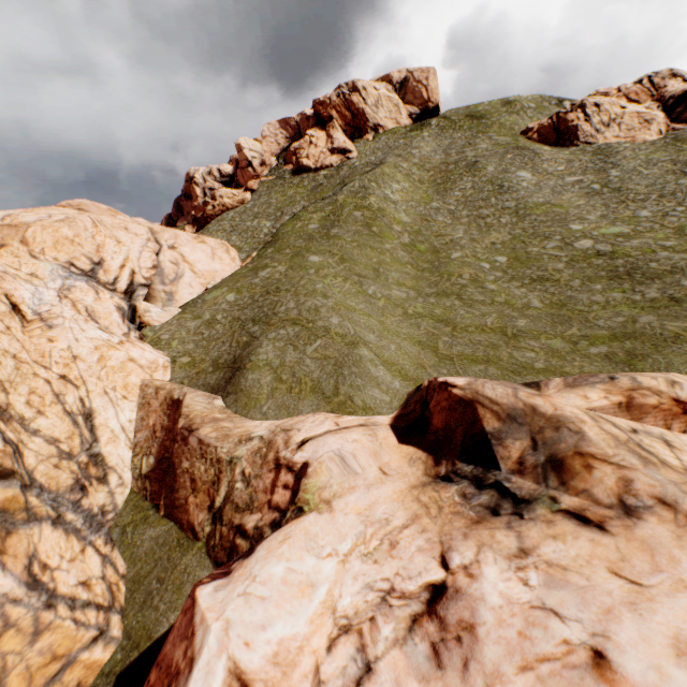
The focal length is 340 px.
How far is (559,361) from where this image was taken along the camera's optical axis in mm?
16672

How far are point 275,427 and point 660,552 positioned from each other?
11.7 metres

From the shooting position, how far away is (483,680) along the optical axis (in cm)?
565

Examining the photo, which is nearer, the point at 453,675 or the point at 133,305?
the point at 453,675

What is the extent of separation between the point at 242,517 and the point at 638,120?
60.6 metres

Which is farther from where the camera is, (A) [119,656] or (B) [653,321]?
(B) [653,321]

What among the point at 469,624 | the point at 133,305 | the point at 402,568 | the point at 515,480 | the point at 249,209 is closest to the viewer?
the point at 469,624

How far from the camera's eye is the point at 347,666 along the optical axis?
6.21 m

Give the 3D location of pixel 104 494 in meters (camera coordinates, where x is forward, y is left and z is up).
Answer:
(13.88, 9.65, -6.09)

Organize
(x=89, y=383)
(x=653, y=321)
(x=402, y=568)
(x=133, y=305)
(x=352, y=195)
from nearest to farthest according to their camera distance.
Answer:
(x=402, y=568) < (x=89, y=383) < (x=653, y=321) < (x=133, y=305) < (x=352, y=195)

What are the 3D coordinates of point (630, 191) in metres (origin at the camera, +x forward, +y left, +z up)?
(30.39, -25.40, 13.44)

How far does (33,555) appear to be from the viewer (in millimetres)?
9336

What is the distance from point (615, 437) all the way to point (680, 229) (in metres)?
23.2

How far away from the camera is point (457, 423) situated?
38.9 feet

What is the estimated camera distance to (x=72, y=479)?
11.9 meters

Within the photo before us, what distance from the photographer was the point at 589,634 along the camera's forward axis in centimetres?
550

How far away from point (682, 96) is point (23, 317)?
68656mm

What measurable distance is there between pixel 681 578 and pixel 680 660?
206 centimetres

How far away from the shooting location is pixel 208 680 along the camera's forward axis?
19.2ft

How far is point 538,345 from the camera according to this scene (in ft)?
59.0

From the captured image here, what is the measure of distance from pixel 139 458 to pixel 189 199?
79145 mm

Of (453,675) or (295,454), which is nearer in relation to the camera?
(453,675)

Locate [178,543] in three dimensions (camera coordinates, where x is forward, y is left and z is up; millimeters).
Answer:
(11938, 5726, -6957)
